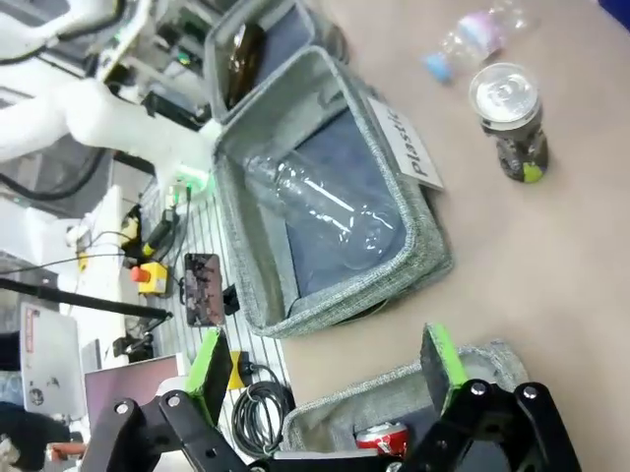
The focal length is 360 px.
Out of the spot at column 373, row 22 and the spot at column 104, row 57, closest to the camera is the spot at column 373, row 22.
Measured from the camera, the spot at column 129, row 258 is 87.6 cm away.
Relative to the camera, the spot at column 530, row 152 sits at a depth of 26.7 cm.
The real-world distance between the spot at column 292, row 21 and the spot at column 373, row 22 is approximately 19.7 cm.
